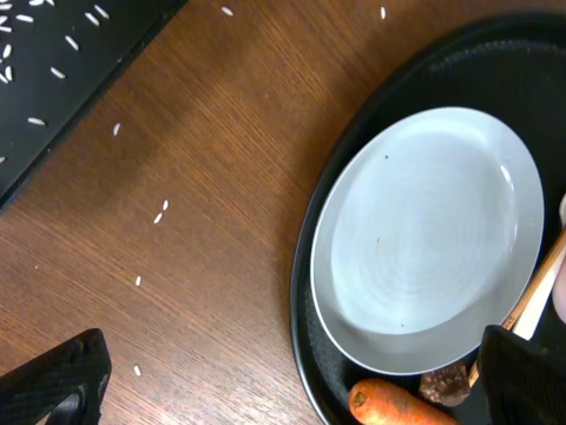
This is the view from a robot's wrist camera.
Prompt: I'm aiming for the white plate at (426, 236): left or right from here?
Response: Right.

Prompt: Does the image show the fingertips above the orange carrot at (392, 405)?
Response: Yes.

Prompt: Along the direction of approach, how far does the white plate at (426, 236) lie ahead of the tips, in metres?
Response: 0.170 m.

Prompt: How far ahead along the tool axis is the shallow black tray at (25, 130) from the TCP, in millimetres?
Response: 112 mm.

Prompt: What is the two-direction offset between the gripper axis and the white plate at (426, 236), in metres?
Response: Right 0.093 m; down 0.065 m.

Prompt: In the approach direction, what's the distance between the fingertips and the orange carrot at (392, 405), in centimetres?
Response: 11.0 cm.

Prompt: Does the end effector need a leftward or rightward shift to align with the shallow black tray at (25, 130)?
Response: Left.

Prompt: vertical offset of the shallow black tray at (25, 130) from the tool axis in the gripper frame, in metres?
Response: Up 0.027 m.

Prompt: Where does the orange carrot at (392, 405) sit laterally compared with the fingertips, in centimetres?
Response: Right 6.7 cm.

